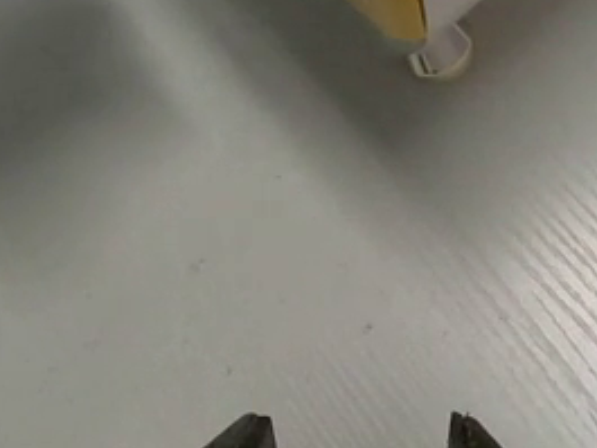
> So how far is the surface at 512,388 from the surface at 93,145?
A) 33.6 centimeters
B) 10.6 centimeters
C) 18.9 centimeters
C
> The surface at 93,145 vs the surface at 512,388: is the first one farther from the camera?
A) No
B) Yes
B
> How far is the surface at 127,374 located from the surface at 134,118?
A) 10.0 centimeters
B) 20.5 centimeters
A
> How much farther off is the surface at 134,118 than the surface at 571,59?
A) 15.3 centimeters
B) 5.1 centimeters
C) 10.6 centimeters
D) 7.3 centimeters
B
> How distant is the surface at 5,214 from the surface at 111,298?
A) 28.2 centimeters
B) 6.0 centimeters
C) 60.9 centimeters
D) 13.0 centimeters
B
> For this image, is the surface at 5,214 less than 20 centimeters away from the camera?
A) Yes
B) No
B
